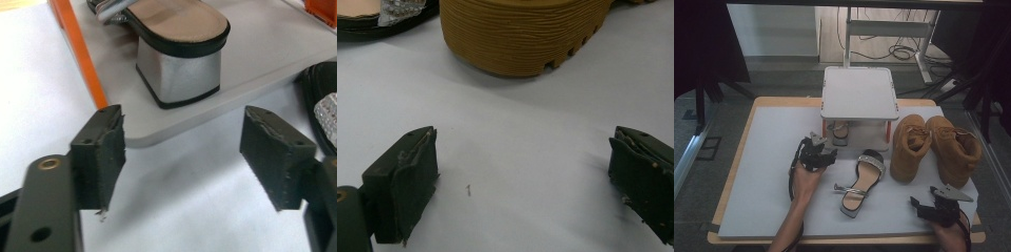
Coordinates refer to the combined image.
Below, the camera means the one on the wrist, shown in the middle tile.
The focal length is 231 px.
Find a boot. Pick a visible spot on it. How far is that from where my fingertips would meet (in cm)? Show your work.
Where the fingertips would meet: at (521, 140), depth ≈ 11.2 cm
Boot: at (523, 32), depth ≈ 11.2 cm
Forward = object depth - fingertip depth = 11.2 - 11.2 = 0.0 cm
Right of the fingertips ≈ 0.1 cm
Down from the fingertips ≈ -5.3 cm
Straight-line distance = √(forward² + right² + down²) = √(0.0² + 0.1² + (-5.3)²) = 5.3 cm
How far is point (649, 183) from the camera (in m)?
0.068
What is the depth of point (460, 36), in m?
0.125
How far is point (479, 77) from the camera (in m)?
0.141
